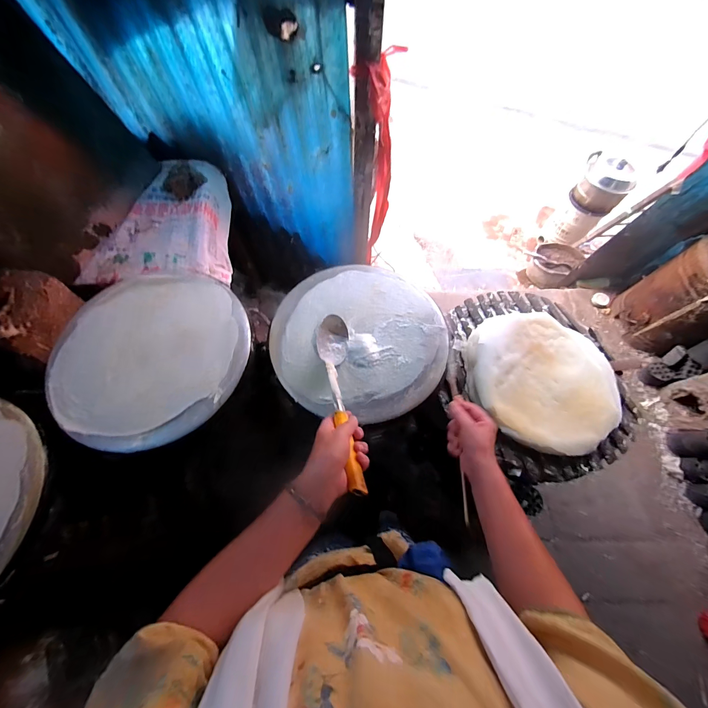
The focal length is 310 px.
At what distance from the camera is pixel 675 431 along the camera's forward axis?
4.525 feet

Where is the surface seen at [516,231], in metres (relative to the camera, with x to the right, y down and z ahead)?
(1.244, -0.937, 2.349)

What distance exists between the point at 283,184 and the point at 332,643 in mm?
1205

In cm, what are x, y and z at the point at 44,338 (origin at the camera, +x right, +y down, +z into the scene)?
(-75.6, -3.8, 74.9)

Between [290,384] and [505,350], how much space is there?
0.503 m

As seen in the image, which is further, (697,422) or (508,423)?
(697,422)

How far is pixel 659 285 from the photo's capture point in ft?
4.473

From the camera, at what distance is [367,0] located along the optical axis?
694 mm

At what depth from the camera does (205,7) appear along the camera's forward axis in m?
0.688

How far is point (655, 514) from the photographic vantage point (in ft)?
4.262

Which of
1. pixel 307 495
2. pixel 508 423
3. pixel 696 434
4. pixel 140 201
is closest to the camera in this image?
pixel 307 495

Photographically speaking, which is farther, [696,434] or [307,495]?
[696,434]

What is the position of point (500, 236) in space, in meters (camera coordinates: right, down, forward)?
(1.121, -0.896, 2.337)

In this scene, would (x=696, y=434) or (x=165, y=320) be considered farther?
(x=696, y=434)

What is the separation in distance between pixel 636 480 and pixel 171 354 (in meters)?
1.853

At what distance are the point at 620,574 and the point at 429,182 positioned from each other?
2.664m

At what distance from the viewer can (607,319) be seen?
162.6cm

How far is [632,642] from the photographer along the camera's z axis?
1.202 meters

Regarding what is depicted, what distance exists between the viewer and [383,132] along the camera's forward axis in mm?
951

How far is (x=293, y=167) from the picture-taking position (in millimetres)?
1029

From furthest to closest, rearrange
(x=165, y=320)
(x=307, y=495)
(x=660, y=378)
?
(x=660, y=378)
(x=165, y=320)
(x=307, y=495)

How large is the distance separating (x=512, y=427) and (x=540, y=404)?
0.305 feet

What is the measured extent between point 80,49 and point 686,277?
2.166 m
